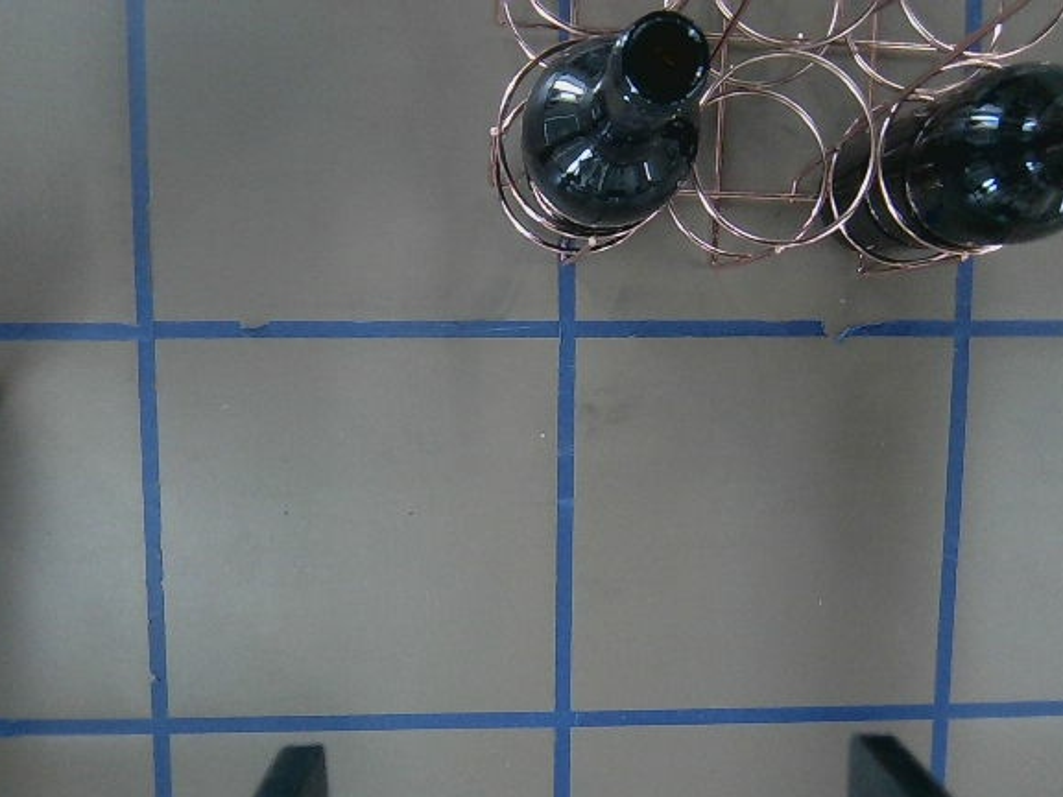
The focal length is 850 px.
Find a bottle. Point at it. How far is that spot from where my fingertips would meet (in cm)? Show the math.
Where the fingertips would meet: pixel (583, 757), depth ≈ 16.0 cm
Bottle: pixel (644, 83), depth ≈ 24.4 cm
Ahead = object depth - fingertip depth = 24.4 - 16.0 = 8.4 cm
Right of the fingertips ≈ 2.3 cm
Down from the fingertips ≈ -16.1 cm
Straight-line distance = √(ahead² + right² + down²) = √(8.4² + 2.3² + (-16.1)²) = 18.3 cm
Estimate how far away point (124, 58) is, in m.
0.476
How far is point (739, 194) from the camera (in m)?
0.492
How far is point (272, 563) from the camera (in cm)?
51.0
